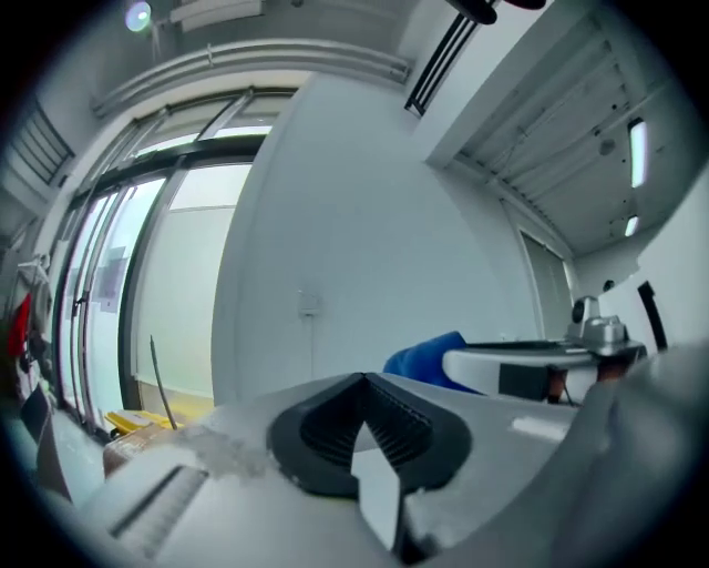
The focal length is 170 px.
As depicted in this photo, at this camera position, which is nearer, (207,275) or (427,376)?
(427,376)

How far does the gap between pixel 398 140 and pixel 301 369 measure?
1.63m

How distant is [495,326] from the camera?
85.5cm

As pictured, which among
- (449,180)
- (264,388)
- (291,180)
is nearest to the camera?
(264,388)

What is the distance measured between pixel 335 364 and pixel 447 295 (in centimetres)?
62.5

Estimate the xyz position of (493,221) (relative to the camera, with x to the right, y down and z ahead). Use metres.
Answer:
(1.117, -0.572, 1.131)

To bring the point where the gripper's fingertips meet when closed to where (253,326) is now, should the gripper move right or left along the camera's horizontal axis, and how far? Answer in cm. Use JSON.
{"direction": "left", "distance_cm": 39.8}

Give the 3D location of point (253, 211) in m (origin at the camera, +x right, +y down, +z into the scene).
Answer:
(-0.468, -0.342, 0.624)

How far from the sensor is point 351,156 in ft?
2.83

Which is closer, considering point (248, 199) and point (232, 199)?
point (248, 199)

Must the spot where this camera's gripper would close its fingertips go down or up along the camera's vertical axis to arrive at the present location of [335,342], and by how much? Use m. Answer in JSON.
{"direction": "down", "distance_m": 0.146}

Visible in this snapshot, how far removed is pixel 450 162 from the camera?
1.05m

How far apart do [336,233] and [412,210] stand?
1.559ft

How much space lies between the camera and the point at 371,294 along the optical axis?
0.69 meters

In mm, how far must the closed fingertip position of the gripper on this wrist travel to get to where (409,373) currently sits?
54

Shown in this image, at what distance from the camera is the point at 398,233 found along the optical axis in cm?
80.3

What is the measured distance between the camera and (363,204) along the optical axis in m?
0.79

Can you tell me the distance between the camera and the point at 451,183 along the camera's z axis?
1073 mm

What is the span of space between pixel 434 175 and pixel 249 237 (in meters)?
1.26

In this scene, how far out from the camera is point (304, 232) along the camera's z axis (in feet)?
2.22

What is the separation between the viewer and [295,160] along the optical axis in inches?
29.78

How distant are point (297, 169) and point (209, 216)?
0.71 metres

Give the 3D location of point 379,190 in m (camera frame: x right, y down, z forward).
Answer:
(0.107, -0.548, 0.844)

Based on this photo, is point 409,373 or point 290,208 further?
point 290,208

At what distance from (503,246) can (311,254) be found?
4.686 ft

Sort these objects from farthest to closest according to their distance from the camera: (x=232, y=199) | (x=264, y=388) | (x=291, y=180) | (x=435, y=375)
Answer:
(x=232, y=199), (x=291, y=180), (x=264, y=388), (x=435, y=375)

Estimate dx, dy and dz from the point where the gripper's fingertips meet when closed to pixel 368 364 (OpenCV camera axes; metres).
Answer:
(0.024, 0.240, 0.514)
